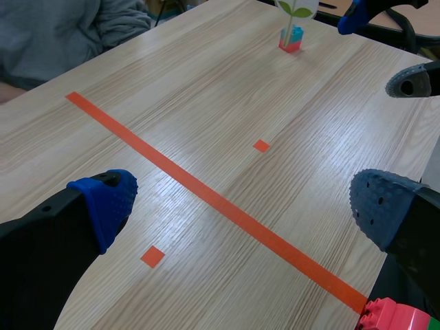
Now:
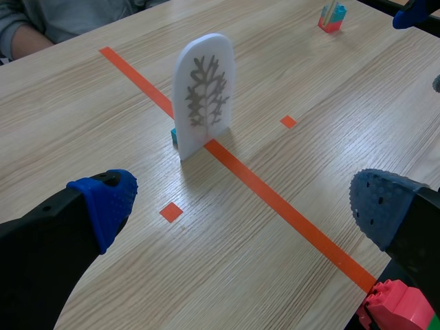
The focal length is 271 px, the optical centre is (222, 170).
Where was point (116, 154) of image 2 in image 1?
hidden
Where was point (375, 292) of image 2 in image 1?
[367, 312]
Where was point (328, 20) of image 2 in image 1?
[288, 41]
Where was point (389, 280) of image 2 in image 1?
[378, 299]
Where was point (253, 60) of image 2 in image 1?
[220, 88]
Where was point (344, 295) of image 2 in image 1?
[337, 320]
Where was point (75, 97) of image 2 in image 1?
[44, 148]
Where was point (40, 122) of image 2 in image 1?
[8, 178]
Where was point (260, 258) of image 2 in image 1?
[249, 292]
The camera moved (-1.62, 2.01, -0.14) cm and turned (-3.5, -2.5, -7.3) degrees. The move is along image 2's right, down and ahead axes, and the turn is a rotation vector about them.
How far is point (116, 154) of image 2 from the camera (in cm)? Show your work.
Match in image 1: hidden, so can't triangulate
Estimated depth ≈ 35.6 cm
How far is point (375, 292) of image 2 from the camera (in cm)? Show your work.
Match in image 1: (367, 312)
Lens distortion: small
Corrected for the turn = (367, 312) rotated by (3.5, 2.5, 7.3) degrees = (359, 312)
Parallax in y = 312 - 292 = 20 px
Pixels from centre = 312 - 170 = 142 px
Depth = (focal length × move down - pixels from centre × move ahead) / parallax = (271 × 2.01 - 142 × (-0.14)) / 20 = (544.71 - (-19.88)) / 20 = 564.59 / 20 = 28.2 cm
